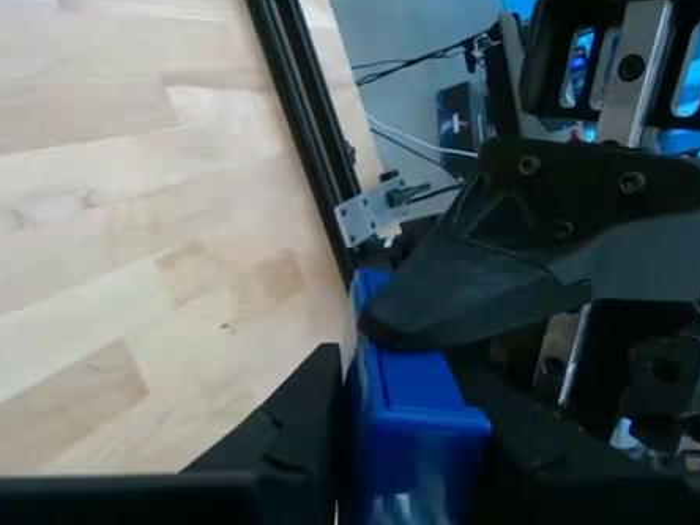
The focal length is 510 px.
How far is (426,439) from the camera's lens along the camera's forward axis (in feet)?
0.225

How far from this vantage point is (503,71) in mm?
915

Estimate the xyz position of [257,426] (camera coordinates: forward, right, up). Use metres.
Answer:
(0.069, -0.013, -0.022)

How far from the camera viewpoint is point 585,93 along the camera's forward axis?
0.144 m

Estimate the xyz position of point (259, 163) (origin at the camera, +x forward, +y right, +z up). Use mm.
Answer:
(521, -93, 101)

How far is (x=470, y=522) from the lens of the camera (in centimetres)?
7.5

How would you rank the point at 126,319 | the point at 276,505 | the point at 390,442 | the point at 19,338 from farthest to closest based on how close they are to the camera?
the point at 126,319, the point at 19,338, the point at 390,442, the point at 276,505

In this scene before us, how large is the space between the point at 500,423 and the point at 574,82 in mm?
114

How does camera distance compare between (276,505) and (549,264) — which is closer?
(276,505)

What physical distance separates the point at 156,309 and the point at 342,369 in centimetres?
33.4

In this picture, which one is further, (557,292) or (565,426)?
(557,292)

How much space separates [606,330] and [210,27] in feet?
1.561

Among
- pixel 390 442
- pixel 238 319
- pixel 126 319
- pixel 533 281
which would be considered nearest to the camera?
pixel 390 442

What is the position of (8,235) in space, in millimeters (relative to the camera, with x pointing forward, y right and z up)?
(309, -214, 17)

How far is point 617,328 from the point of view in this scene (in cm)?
14.3

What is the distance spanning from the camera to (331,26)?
67.3 cm

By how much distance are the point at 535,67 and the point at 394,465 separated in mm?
118

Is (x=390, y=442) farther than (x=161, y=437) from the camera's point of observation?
No

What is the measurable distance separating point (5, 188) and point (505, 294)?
0.335 meters

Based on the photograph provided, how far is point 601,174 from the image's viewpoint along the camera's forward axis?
12.1cm

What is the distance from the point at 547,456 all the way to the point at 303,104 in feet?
1.836

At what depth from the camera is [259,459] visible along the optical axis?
60 millimetres

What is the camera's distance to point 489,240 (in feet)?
0.356
